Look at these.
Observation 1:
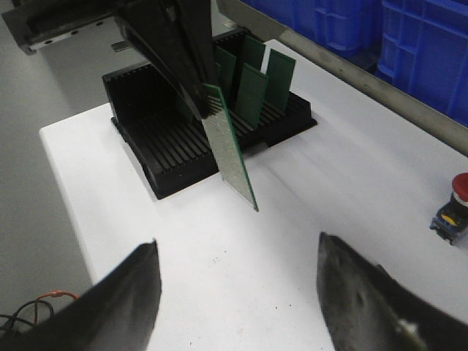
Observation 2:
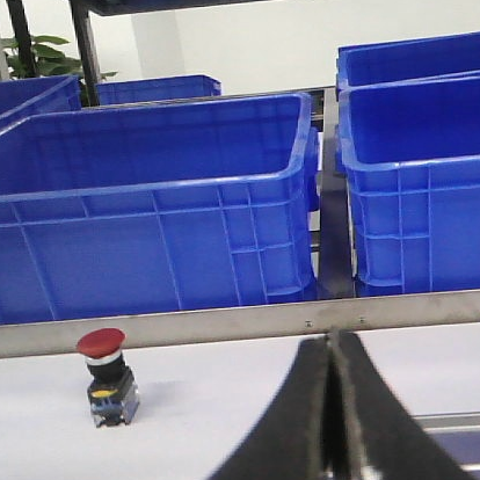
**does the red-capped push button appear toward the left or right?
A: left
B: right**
A

